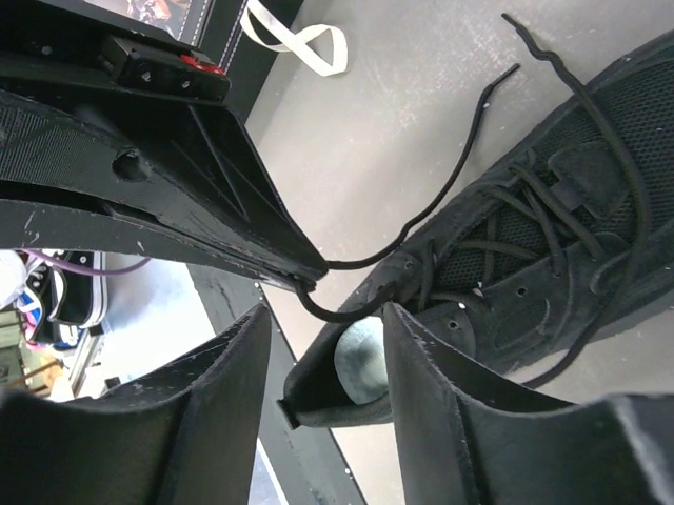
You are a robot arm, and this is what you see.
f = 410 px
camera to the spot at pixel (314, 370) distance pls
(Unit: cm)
Maybe 24.8 cm.
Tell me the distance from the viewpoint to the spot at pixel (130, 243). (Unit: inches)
Maybe 5.2 in.
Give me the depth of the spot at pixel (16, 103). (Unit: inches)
Roughly 3.5 in.
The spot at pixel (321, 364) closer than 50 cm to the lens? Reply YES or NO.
YES.
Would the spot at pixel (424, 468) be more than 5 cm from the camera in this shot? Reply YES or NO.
YES.
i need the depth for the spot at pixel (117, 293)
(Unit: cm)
Estimated at 74.0 cm.
